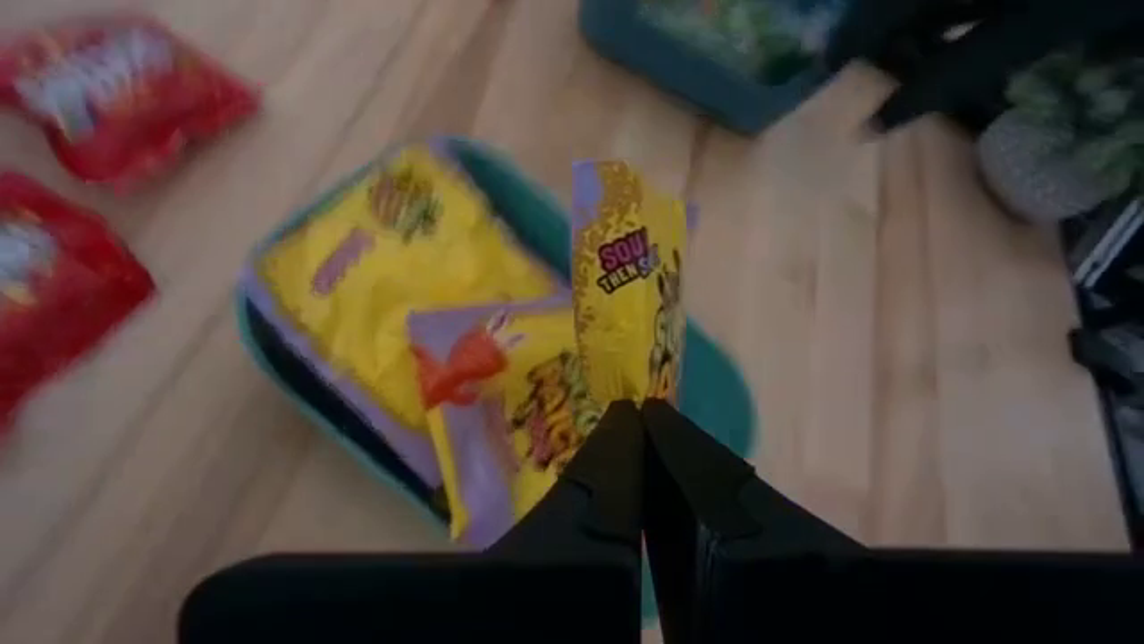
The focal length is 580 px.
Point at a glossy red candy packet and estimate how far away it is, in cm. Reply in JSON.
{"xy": [126, 92], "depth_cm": 20.3}
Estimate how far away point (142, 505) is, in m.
0.173
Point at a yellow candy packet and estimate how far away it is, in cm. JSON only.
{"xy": [630, 220], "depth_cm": 11.3}
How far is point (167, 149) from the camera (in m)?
0.209
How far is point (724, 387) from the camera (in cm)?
20.6
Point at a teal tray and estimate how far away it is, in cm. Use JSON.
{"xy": [717, 403], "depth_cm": 20.5}
